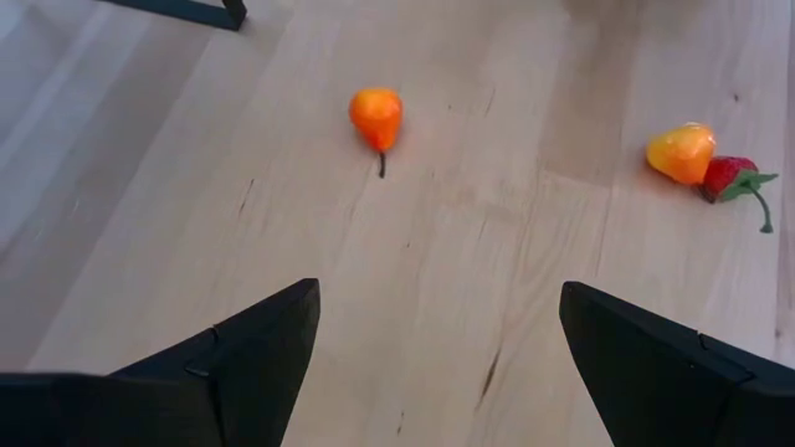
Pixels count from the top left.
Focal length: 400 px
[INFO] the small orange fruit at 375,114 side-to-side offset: Left: 1.0 in.
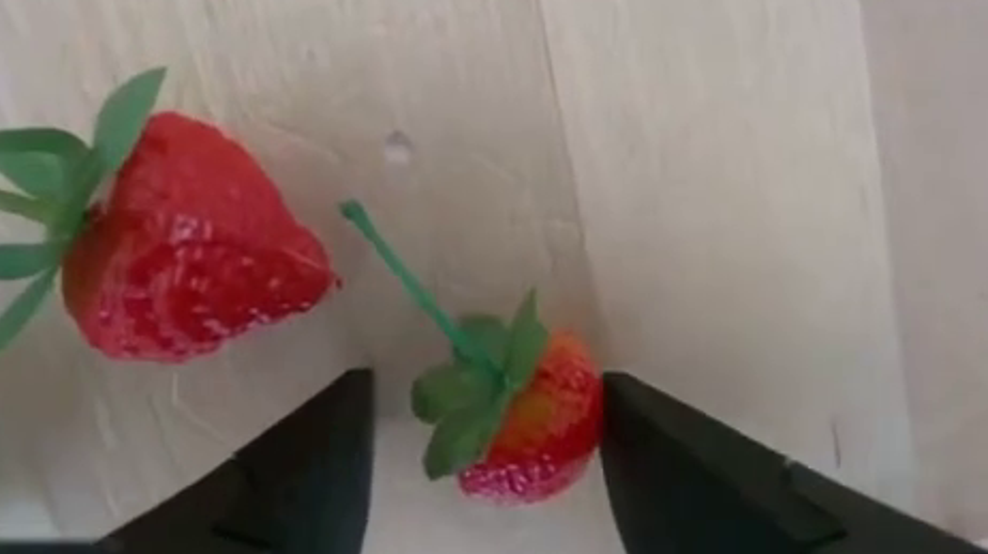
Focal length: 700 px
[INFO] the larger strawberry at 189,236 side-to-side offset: Left: 1.5 in.
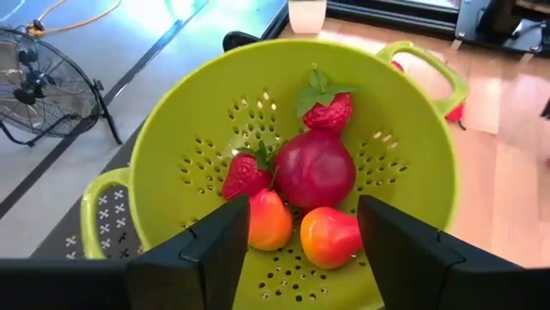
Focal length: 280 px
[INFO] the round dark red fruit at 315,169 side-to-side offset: Right: 0.4 in.
